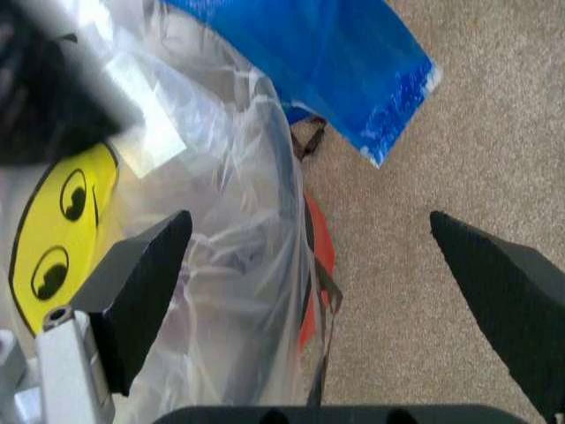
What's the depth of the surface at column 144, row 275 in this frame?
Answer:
Roughly 3.3 inches from the viewpoint.
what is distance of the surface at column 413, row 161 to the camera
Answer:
Close to 14.1 inches.
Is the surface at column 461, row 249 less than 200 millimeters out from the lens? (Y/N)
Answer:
Y
